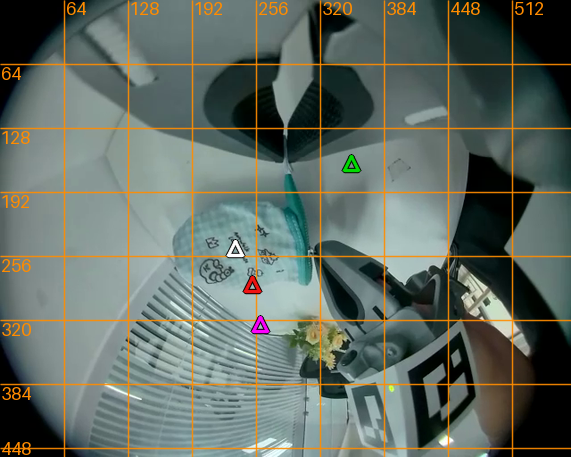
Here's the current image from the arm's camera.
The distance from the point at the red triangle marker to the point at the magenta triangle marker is 14.2 in.
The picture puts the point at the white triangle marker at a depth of 6.5 in.
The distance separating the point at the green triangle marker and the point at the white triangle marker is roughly 6.8 in.
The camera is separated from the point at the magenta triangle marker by 17.0 in.
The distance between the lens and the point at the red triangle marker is 7.6 in.
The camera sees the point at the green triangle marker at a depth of 5.4 in.
